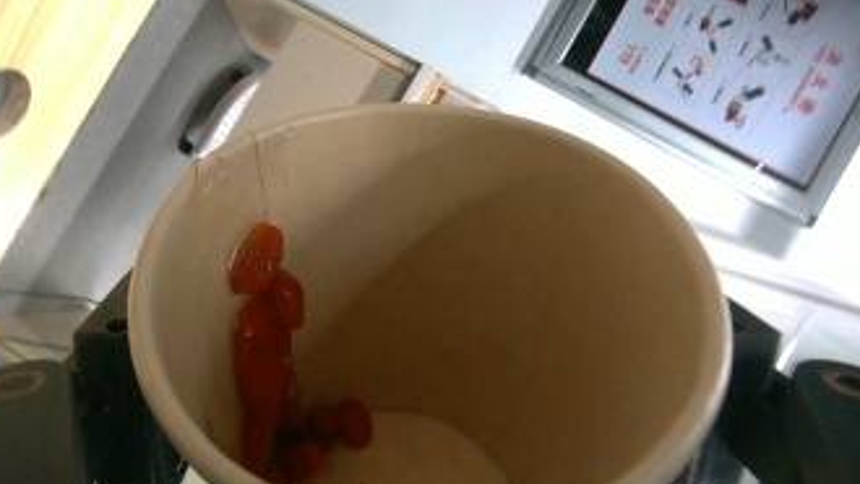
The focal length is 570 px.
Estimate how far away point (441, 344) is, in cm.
13.5
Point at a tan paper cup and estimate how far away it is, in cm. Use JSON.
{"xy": [501, 266], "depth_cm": 11.2}
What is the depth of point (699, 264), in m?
0.071
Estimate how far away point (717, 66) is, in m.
1.383
